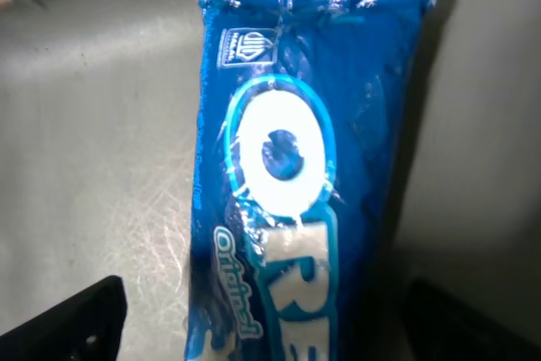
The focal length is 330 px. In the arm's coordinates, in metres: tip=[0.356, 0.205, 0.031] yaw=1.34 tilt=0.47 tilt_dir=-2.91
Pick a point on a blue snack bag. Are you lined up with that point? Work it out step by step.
Blue snack bag: at (306, 69)
Spot straight below the gripper: (259, 296)
Offset right in the picture ≈ 0.014 m
Offset up in the picture ≈ 0.059 m
Picture right, in the arm's axes = (cos(yaw), sin(yaw)) = (cos(1.34), sin(1.34)) = (0.229, 0.973)
Picture up, in the arm's axes = (-sin(yaw), cos(yaw)) = (-0.973, 0.229)
Move = offset right × picture right + offset up × picture up = 0.014 × (0.229, 0.973) + 0.059 × (-0.973, 0.229) = (-0.054, 0.027) m
Target = tip + move = (0.356, 0.205) + (-0.054, 0.027) = (0.302, 0.232) m
Length of the move = √((-0.054)² + 0.027²) = 0.060 m
Lined up (within 0.02 m)? 0.060 ≥ 0.02, so no
